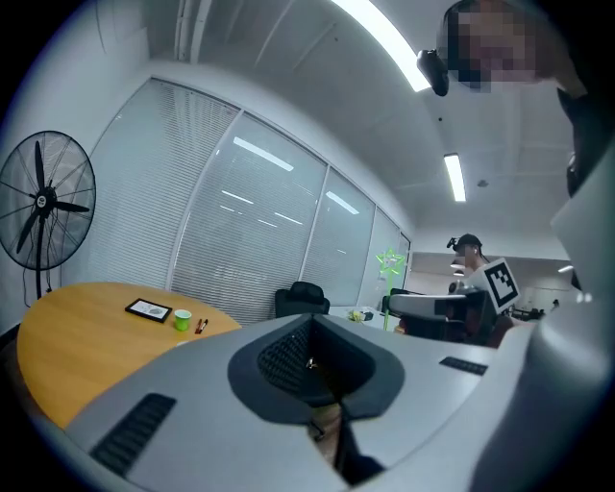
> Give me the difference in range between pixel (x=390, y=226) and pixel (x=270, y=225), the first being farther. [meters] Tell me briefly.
Around 1.26 m, I think.
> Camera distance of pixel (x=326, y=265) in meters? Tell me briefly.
1.61 m from the camera.
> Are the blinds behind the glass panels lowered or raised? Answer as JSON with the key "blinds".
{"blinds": "lowered"}
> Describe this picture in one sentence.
A fisheye view of an office-like room shows a rounded wooden table holding a small green cup and a dark-framed item, with a large black fan, windows with blinds, and people wearing headgear on the right.
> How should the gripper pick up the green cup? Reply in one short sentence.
Grip it gently around its sides and keep it upright as you lift.
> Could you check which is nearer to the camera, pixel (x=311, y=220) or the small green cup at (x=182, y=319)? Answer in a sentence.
The small green cup at (x=182, y=319) is closer to the camera.
